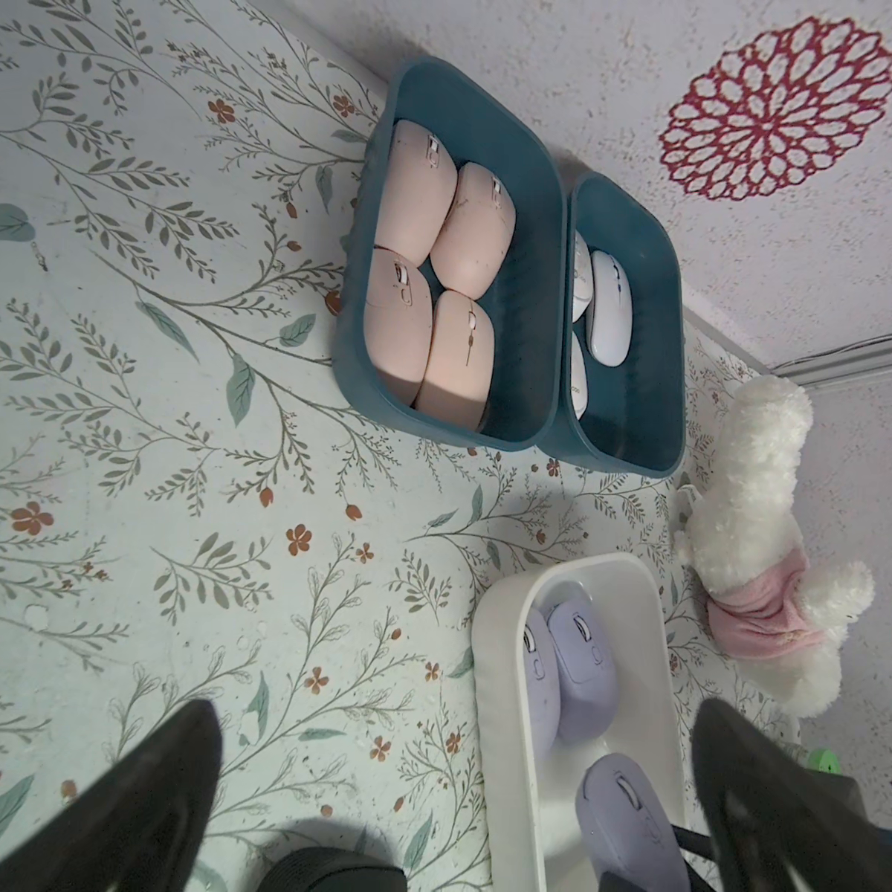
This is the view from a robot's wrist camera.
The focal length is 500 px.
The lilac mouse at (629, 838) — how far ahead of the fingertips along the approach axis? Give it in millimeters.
108 millimetres
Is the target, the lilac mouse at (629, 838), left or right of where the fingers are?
right
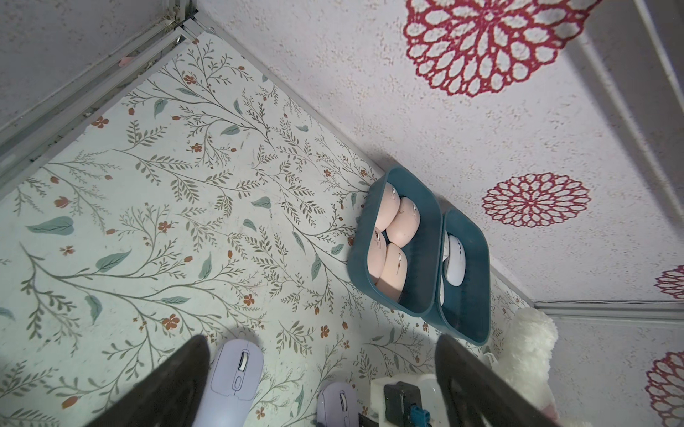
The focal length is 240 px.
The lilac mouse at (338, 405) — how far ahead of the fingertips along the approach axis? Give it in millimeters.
120 millimetres
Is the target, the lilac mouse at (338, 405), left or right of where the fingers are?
right
